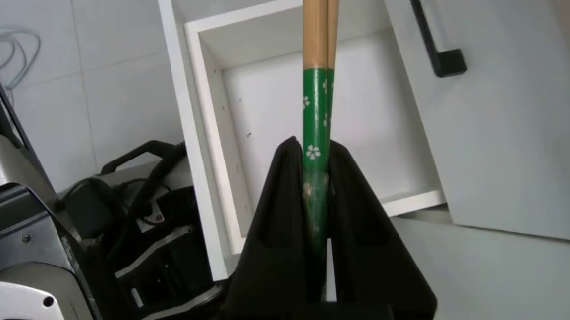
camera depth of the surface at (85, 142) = 99 cm
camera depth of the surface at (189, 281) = 70 cm
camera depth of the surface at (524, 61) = 21 cm
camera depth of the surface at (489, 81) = 25 cm
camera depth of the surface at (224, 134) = 46 cm
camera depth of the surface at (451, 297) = 43 cm
